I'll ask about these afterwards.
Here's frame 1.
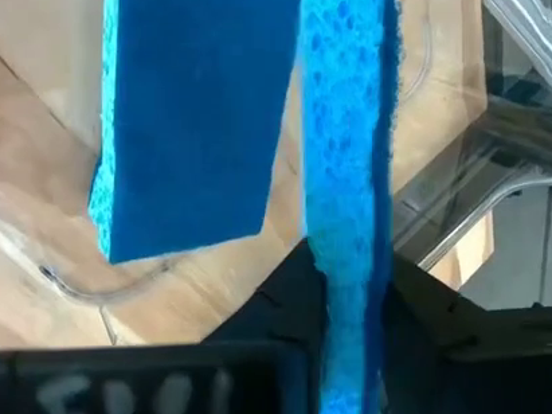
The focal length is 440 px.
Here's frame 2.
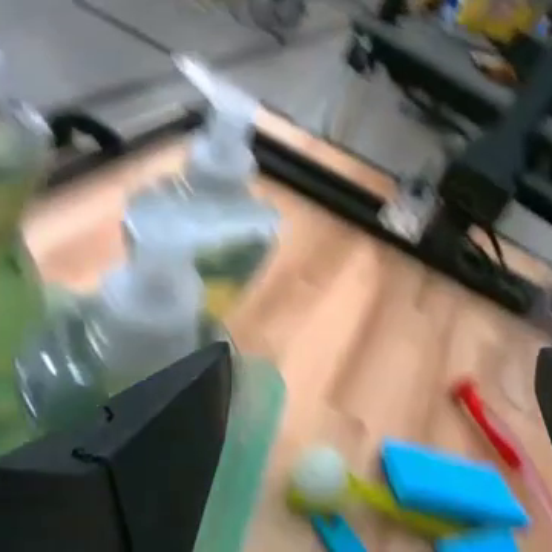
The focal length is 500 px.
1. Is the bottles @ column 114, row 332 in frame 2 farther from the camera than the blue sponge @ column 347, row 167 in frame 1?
Yep.
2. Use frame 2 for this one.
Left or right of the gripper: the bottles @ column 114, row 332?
Left.
